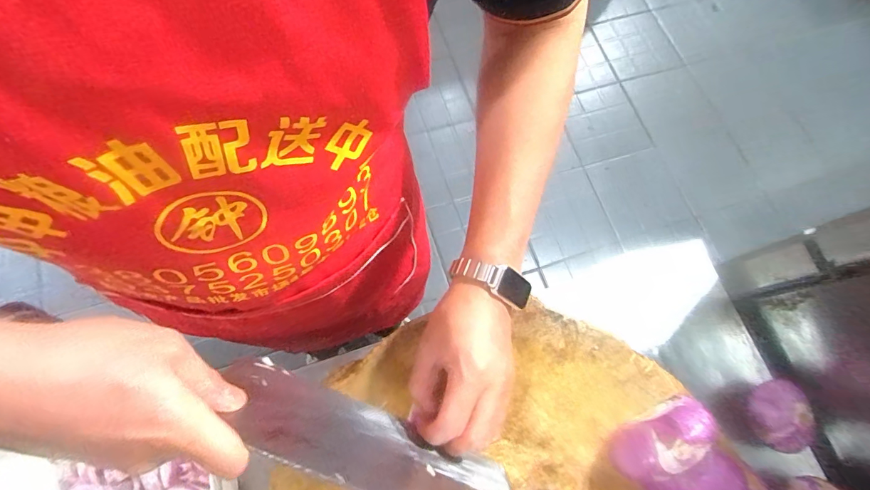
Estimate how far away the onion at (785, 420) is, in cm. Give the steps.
Opposite edges: (782, 378), (782, 452)
Actual size: about 9.0 cm
Size in the image = 452 - 378 = 74 px
Focal length: about 420 px
Depth = focal length * actual size / size in the image = 420 * 9.0 / 74 = 51.1 cm
